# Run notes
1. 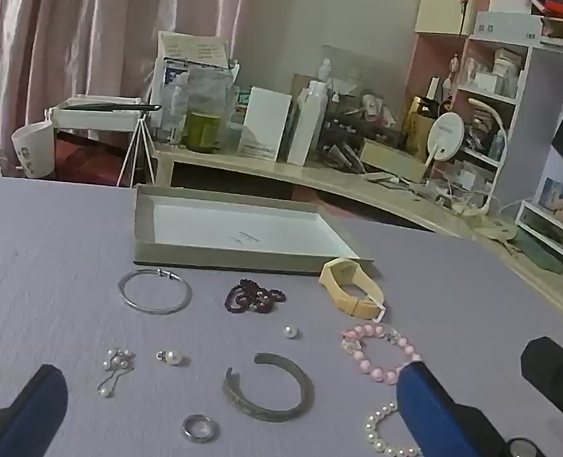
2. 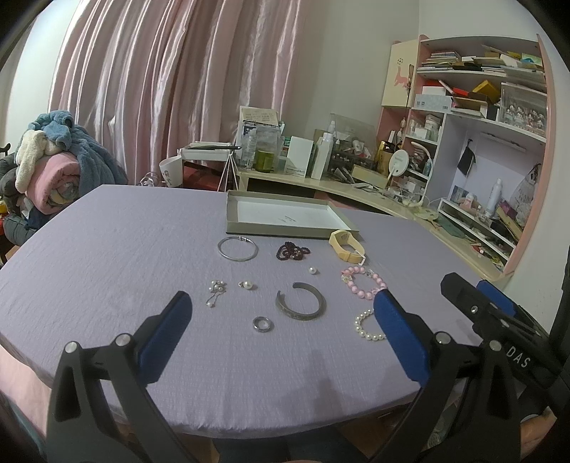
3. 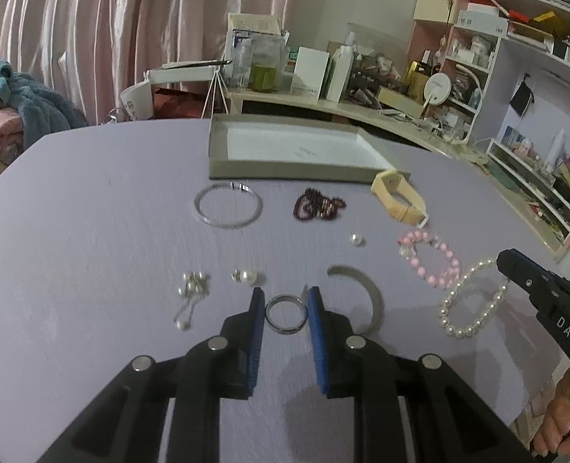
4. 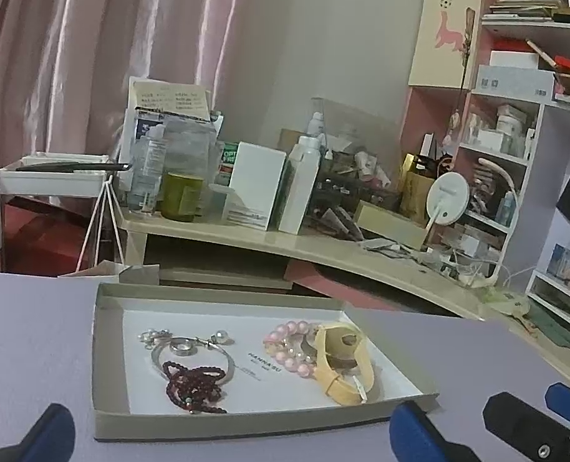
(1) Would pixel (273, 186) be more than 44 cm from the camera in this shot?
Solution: Yes.
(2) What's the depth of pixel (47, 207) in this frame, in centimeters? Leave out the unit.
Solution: 74.5
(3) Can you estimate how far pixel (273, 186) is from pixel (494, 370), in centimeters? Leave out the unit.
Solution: 59.2
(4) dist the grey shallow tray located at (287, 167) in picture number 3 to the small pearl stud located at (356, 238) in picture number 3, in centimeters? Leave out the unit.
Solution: 12.2
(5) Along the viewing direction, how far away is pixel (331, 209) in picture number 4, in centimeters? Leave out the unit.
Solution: 111.7
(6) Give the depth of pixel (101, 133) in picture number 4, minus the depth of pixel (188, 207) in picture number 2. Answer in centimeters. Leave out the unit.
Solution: 44.9
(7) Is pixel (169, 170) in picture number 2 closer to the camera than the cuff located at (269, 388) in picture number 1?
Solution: No.
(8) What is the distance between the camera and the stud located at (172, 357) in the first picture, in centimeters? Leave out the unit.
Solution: 28.3
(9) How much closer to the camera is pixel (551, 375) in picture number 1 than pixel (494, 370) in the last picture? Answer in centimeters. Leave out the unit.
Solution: 34.3
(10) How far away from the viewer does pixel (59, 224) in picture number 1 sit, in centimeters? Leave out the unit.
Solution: 43.7
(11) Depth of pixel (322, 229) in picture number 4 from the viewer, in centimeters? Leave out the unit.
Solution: 104.0
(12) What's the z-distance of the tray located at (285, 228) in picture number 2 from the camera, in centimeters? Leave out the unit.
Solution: 43.7
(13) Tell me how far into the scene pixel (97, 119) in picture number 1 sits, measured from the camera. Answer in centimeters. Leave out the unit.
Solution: 77.4
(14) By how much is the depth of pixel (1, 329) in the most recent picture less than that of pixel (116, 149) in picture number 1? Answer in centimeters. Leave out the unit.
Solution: 73.5
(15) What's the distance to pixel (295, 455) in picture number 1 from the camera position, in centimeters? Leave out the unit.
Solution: 23.3
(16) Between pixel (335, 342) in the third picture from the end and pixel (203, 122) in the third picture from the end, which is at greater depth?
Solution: pixel (203, 122) in the third picture from the end
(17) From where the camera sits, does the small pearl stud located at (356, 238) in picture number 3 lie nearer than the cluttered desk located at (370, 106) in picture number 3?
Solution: Yes.
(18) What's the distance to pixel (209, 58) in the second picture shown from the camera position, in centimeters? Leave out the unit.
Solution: 83.1
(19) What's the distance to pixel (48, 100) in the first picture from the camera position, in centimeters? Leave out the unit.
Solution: 103.7
